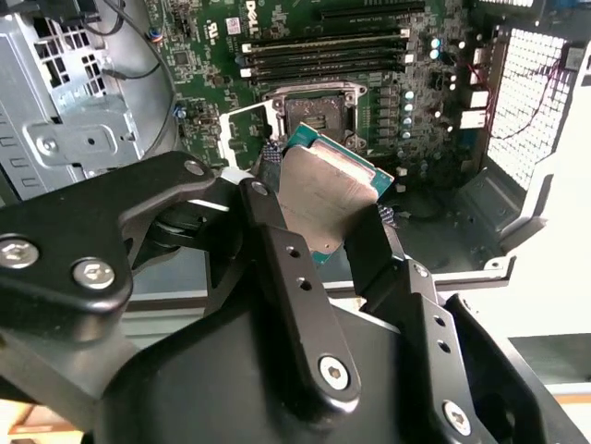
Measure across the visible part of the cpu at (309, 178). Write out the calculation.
Physical span ~ 3.8 cm
Opposite edges: (282, 154), (356, 220)
Span in pixels = sqrt((356 - 282)**2 + (220 - 154)**2) = 99 px
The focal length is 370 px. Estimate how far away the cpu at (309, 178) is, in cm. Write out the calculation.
Depth = focal length * physical span / span in pixels = 370 * 3.8 / 99 = 14.2 cm
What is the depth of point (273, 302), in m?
0.07
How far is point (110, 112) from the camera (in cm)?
28.8
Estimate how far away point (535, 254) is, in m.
0.28
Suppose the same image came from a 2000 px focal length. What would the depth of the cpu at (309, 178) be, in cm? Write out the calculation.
Depth = focal length * physical span / span in pixels = 2000 * 3.8 / 99 = 76.8 cm
